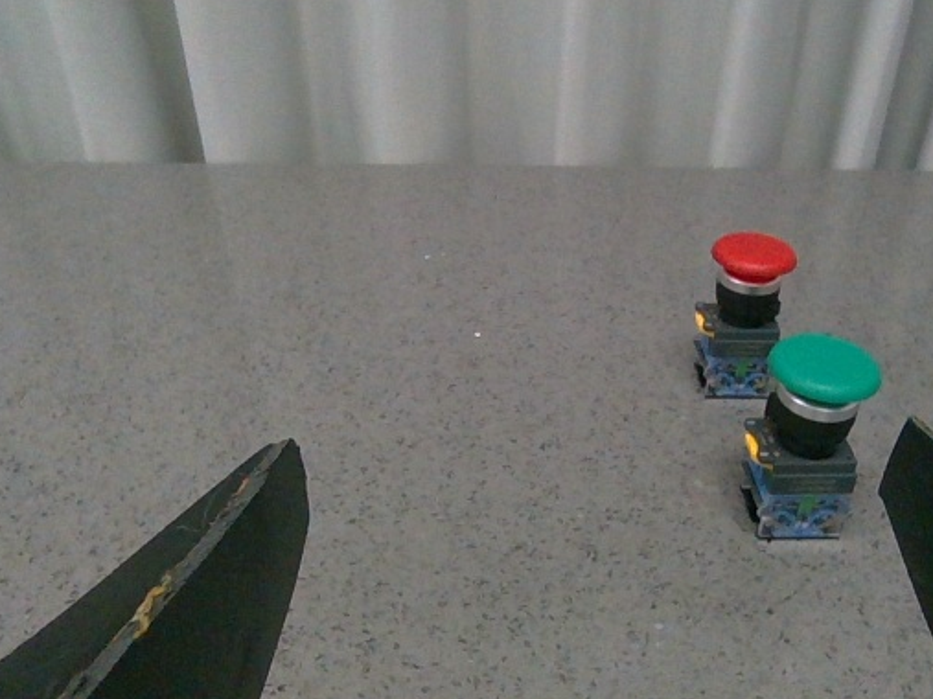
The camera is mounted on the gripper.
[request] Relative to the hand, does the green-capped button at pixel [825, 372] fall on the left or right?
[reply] right
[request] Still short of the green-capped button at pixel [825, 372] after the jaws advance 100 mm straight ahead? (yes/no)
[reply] Yes
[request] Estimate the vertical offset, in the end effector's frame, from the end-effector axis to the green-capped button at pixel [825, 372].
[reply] Down: 82 mm
